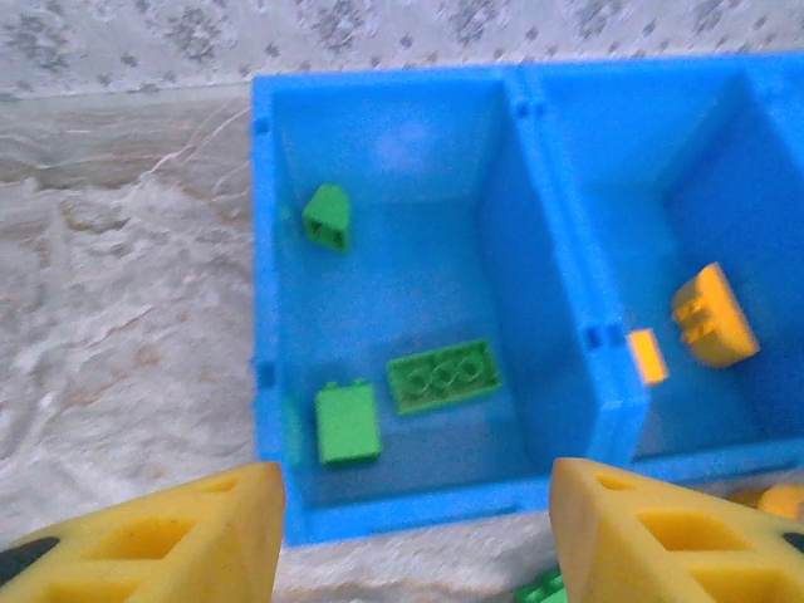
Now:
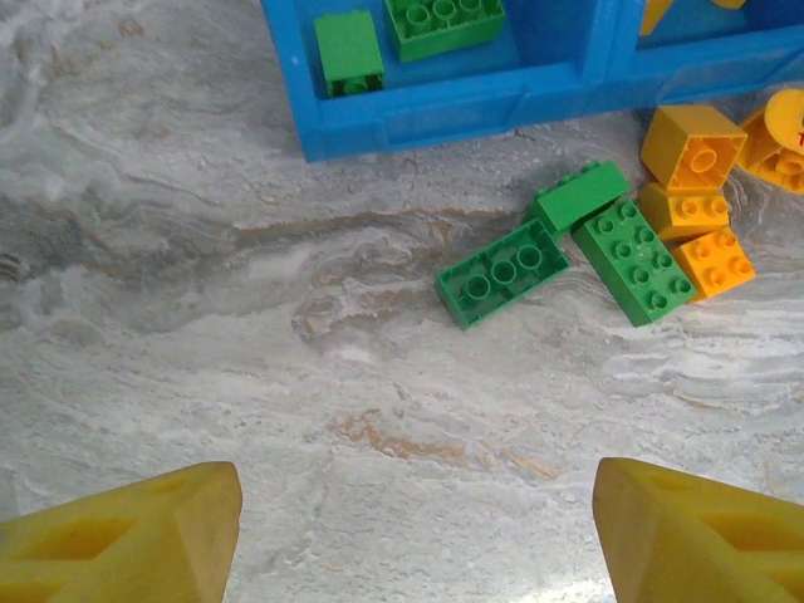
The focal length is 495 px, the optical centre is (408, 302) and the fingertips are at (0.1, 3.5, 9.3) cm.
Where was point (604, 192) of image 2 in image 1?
out of view
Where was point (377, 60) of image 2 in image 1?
[374, 443]
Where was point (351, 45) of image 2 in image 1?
[350, 425]
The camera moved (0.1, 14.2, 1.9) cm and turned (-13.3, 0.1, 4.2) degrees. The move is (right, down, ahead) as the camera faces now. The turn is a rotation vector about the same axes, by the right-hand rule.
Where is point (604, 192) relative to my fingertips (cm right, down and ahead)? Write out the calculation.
In image 1: out of view, so can't triangulate
Depth by eye ≈ 25.5 cm
Right of the camera = (x - centre x) × depth / focal length = (604 - 408) × 25.5 / 495 = 10.1 cm
Down from the camera = (y - centre y) × depth / focal length = (192 - 302) × 25.5 / 495 = -5.7 cm
Offset = (right, down, depth) - fingertips = (10.1, -5.7, 25.5) - (0.1, 3.5, 9.3) = (10.0, -9.2, 16.2) cm
Is that point where the fingertips would close? no
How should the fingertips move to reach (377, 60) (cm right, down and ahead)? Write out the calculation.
In image 1: (374, 443)
Lens distortion: small
With the camera's turn undone = (374, 443) rotated by (13.3, -0.1, -4.2) degrees = (380, 327)
Parallax in y = 327 - 60 = 267 px
Pixels from centre = 327 - 302 = 25 px
Depth = (focal length × move down - pixels from centre × move ahead) / parallax = (495 × 14.2 - 25 × 1.9) / 267 = (7029 - 47.5) / 267 = 6981.5 / 267 = 26.1 cm
Right of the camera = (x - centre x) × depth / focal length = (377 - 408) × 26.1 / 495 = -1.6 cm
Down from the camera = (y - centre y) × depth / focal length = (60 - 302) × 26.1 / 495 = -12.8 cm
Offset = (right, down, depth) - fingertips = (-1.6, -12.8, 26.1) - (0.1, 3.5, 9.3) = (-1.7, -16.3, 16.8) cm
Is that point where the fingertips would close? no
